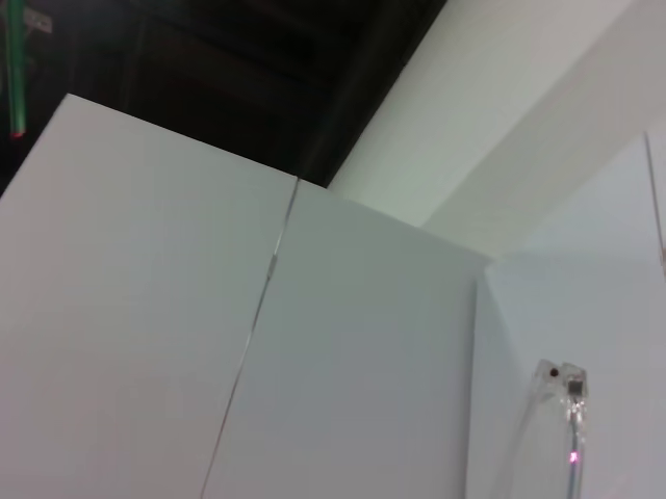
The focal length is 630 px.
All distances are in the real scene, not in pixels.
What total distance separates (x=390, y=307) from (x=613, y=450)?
1.261 ft

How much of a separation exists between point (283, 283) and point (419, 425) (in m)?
0.263

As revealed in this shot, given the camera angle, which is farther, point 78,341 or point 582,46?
point 582,46

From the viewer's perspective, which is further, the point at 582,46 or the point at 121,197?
the point at 582,46

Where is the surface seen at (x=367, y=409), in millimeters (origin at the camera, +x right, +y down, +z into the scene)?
(36, 204, 812)

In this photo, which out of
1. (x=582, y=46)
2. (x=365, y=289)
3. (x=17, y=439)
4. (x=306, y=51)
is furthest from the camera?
(x=306, y=51)

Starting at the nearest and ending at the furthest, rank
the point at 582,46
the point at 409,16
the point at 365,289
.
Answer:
the point at 365,289, the point at 582,46, the point at 409,16

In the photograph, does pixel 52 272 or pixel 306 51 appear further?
pixel 306 51

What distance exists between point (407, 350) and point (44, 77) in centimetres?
393.7

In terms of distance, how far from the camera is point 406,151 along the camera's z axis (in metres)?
2.171

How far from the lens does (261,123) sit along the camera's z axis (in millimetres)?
4138

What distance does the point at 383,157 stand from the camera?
2.392 metres

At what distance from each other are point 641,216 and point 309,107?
351.8 cm

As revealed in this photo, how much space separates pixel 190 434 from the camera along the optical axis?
73.6 centimetres

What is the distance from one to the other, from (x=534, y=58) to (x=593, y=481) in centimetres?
119.9

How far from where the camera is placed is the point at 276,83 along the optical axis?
3.898 metres

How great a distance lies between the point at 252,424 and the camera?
2.489 ft

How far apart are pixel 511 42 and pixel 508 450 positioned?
1272 millimetres

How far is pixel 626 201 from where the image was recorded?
2.235 ft

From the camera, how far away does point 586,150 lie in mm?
1229

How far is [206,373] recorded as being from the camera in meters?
0.775

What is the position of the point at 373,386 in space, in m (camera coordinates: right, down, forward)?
(0.043, 0.178, 0.831)

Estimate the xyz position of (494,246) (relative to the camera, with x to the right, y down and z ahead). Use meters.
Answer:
(0.348, -0.009, 1.419)
